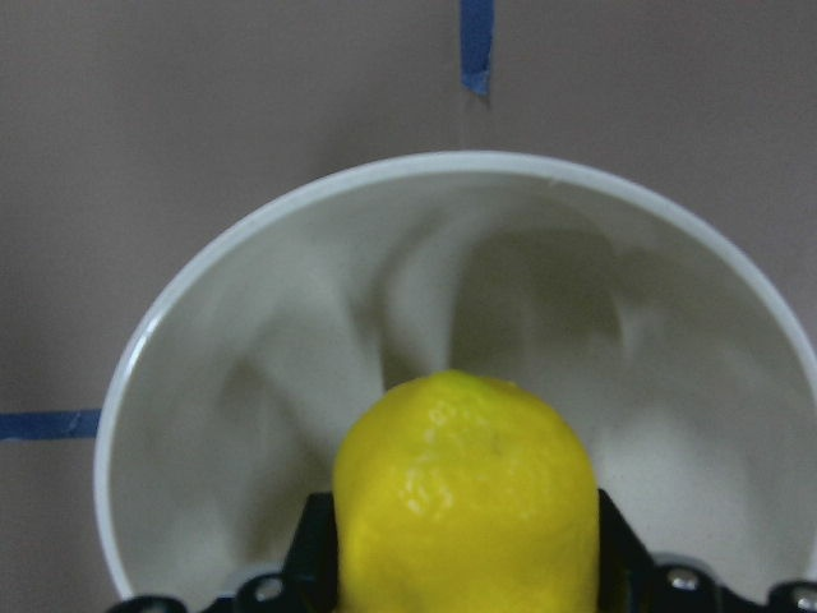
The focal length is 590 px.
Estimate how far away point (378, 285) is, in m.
0.18
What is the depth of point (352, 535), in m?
0.13
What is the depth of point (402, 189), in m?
0.17
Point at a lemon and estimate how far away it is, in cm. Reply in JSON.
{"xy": [466, 494], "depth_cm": 13.0}
